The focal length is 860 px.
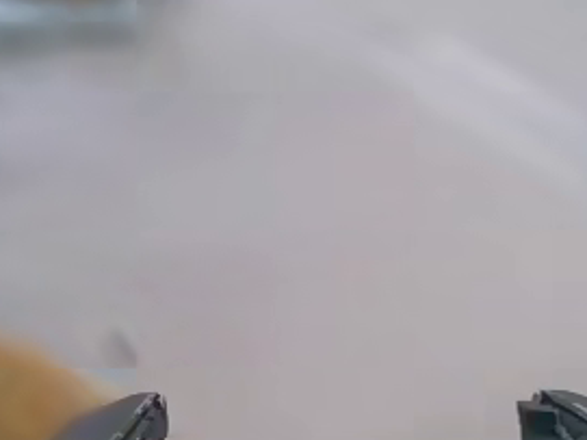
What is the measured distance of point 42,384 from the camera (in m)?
0.20

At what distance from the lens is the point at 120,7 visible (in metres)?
0.36

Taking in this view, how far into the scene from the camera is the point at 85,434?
0.262ft

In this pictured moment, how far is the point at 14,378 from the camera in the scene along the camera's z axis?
0.635 feet
